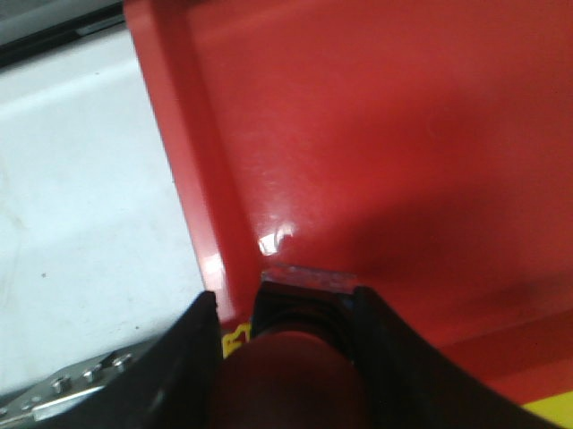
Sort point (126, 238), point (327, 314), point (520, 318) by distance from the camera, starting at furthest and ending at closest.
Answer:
point (126, 238) > point (520, 318) > point (327, 314)

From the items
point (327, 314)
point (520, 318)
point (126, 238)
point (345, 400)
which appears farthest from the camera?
point (126, 238)

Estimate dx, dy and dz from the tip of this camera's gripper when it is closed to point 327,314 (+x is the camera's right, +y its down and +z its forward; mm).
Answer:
(9, -2, 1)

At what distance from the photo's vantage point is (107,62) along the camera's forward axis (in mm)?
238

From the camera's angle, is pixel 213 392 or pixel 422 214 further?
pixel 422 214

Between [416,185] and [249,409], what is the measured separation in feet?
0.521

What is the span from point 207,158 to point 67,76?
9.6cm

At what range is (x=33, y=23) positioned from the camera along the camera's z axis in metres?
0.230

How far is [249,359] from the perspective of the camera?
9.1cm

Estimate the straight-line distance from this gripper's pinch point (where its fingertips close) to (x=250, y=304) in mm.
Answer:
88

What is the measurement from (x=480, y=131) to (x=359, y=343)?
0.150m

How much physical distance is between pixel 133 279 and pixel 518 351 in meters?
0.190

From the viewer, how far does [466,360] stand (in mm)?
199

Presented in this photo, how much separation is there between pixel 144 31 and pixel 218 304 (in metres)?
0.133

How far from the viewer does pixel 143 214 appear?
234 millimetres

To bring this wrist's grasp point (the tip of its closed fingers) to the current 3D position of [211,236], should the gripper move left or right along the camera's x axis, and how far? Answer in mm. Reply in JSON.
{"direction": "left", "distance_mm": 36}

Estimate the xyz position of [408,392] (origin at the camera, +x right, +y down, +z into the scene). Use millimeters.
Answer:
(19, 30, 70)

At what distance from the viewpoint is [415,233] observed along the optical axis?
0.217 metres

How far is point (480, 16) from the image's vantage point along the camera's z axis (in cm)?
21.5

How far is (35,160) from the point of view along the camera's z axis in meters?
0.240

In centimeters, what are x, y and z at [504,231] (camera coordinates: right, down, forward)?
(10.4, 1.3, 21.3)

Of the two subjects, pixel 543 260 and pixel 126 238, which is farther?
pixel 126 238

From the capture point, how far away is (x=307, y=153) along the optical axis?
222 millimetres

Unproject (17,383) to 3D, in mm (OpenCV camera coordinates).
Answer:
(-146, 96, 238)

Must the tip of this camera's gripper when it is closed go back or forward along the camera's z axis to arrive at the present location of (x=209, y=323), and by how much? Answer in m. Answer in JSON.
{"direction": "back", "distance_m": 0.021}

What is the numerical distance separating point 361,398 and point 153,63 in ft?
0.579

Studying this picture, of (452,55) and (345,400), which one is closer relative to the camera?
(345,400)
